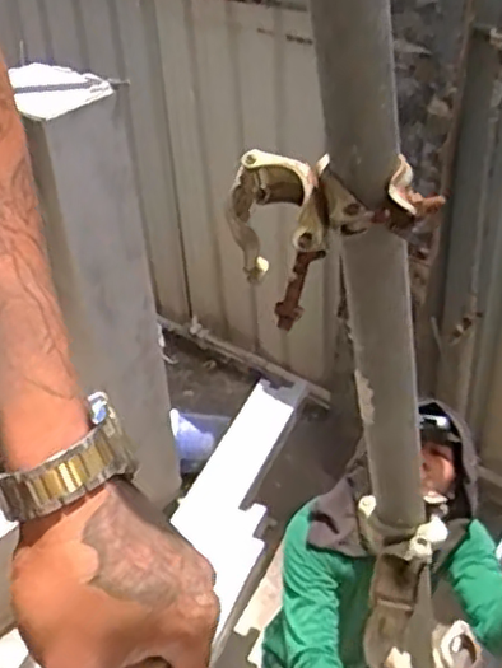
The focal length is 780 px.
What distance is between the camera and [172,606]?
340 millimetres

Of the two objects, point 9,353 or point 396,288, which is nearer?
point 9,353

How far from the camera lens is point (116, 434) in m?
0.356

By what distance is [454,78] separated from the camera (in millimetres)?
2601

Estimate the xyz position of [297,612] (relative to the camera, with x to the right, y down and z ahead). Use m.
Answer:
(0.091, 0.546, 1.575)

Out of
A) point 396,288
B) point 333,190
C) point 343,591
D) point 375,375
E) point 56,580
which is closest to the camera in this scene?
point 56,580

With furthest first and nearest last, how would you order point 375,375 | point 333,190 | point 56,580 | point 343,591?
1. point 343,591
2. point 375,375
3. point 333,190
4. point 56,580

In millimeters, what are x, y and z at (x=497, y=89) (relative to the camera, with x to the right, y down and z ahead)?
(784, -779, 2449)

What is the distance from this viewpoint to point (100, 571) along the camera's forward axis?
0.326 metres

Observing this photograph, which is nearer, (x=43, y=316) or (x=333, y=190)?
(x=43, y=316)

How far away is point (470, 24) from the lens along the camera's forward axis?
2.433 metres

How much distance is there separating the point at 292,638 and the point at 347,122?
1299 millimetres

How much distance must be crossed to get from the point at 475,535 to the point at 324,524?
0.304 metres

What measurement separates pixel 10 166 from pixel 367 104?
22.6cm

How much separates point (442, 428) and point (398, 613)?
78.8cm

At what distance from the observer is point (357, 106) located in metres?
0.473

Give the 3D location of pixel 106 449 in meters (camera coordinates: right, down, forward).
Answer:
(-0.063, 0.050, 0.347)

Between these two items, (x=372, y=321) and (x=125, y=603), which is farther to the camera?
(x=372, y=321)

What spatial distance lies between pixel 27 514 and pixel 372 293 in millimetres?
333

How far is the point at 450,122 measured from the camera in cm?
270.9

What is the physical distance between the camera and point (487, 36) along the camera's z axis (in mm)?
2437

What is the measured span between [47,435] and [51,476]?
0.017 meters

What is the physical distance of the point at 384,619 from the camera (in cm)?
77.6
